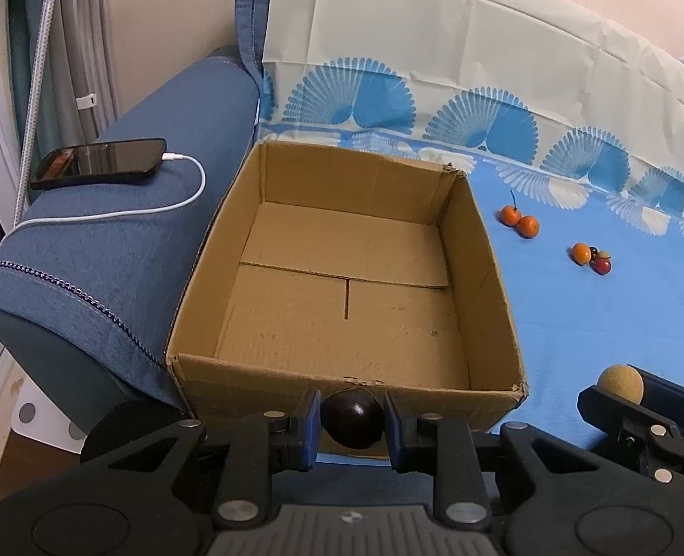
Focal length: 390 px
Estimate the true distance between the rough yellow round fruit located at (x=621, y=385) and the phone located at (x=100, y=162).
47.7cm.

Estimate the true distance between the dark purple round fruit located at (x=352, y=420) and the orange fruit located at (x=580, y=254).
63.6cm.

Estimate the true distance between the surface at (x=428, y=51) and the blue padded armrest located at (x=105, y=248).
69.0cm.

Estimate the true distance between the surface at (x=577, y=245) and the patterned cloth located at (x=470, y=61).
42.8cm.

Estimate the true distance between the surface at (x=126, y=408) and the surface at (x=261, y=503).
29.3cm.

Estimate the true distance between the surface at (x=400, y=116) and the surface at (x=446, y=289).
45.0cm.

How far away from the viewer does the rough yellow round fruit located at (x=621, y=385) sit?
13.8cm.

Report the depth difference of the surface at (x=400, y=116) with respect to the surface at (x=126, y=408).
47.1cm.

